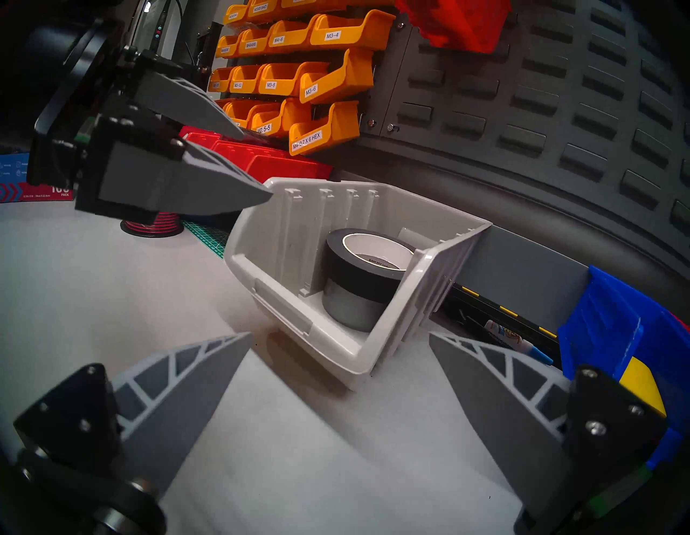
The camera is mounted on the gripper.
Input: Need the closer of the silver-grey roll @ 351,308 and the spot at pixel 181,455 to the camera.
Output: It's the spot at pixel 181,455.
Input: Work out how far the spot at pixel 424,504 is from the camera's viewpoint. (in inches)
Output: The depth is 5.7 in.
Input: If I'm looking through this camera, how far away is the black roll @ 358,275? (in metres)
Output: 0.219 m or so.
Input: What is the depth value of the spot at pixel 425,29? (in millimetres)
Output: It's about 257 mm away.
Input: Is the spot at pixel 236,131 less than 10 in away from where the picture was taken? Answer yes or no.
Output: Yes
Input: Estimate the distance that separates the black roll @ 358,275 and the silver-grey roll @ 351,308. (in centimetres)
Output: The distance is about 4.1 cm.
